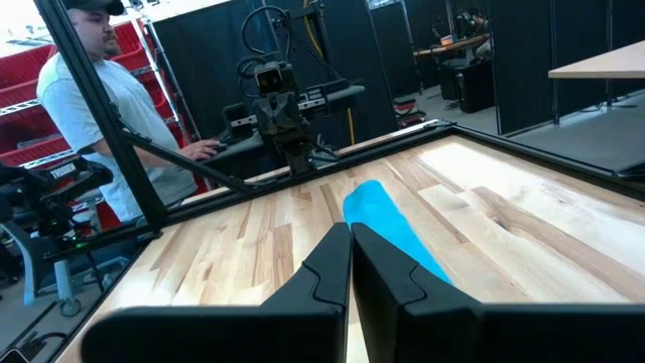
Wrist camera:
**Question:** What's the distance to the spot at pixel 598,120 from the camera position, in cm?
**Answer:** 268.8

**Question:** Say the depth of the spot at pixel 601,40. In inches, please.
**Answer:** 92.2

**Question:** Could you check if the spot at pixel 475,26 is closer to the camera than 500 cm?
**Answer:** Yes.

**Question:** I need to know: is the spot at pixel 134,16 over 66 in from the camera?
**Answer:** Yes.

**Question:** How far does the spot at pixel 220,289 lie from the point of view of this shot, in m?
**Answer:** 0.445

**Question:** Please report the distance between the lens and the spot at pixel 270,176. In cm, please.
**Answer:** 83.6

